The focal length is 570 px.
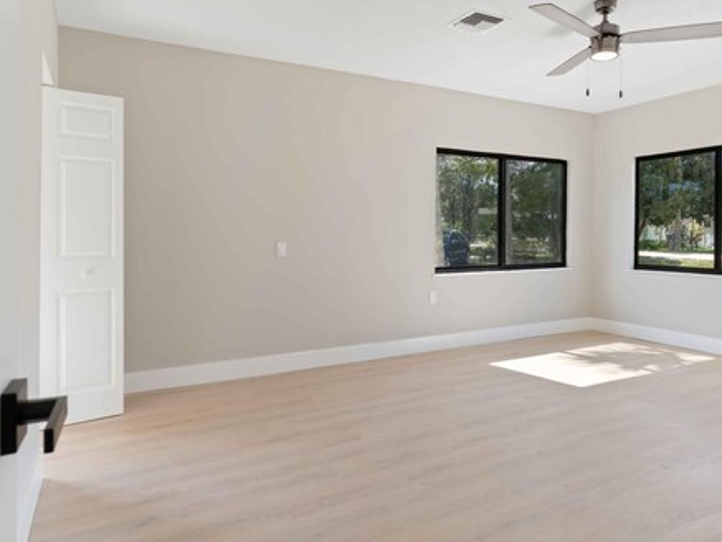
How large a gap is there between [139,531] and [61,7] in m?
3.28

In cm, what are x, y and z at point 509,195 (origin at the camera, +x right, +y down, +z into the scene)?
(168, -85, 625)

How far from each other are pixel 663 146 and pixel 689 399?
10.1 ft

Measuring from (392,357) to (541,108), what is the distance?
3.31 meters

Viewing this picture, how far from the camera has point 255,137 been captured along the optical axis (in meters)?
4.85

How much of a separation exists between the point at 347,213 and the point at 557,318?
2949 mm

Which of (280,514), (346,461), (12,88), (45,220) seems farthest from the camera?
(45,220)

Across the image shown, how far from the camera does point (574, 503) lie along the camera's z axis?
2506 mm

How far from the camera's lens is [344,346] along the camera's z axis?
529 cm

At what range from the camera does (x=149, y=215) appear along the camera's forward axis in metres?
4.52

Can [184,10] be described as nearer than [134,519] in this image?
No

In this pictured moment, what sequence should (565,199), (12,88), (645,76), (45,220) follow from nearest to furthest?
(12,88), (45,220), (645,76), (565,199)

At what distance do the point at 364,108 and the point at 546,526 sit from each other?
4.00 meters

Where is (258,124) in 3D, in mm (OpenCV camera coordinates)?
(-843, -1228, 4864)

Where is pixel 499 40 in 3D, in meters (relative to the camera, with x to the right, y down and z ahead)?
(1.06, -1.76, 4.21)

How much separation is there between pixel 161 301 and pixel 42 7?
7.19ft

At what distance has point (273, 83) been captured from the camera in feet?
16.1

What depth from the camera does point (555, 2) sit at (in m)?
3.47

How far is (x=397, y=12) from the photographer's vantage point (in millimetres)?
3770

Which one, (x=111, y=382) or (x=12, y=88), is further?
(x=111, y=382)

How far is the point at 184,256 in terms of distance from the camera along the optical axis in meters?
4.65

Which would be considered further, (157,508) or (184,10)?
(184,10)

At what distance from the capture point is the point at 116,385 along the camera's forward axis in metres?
3.97
